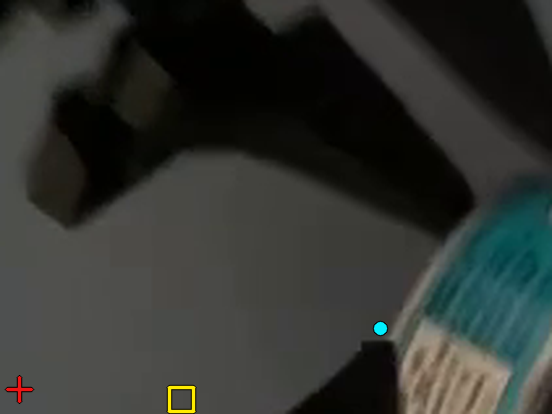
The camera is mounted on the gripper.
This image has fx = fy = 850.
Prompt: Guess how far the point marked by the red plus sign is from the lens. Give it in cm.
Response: roughly 35.2 centimeters

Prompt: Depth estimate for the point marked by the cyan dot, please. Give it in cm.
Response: roughly 26.5 centimeters

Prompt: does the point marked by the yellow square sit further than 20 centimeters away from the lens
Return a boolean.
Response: true

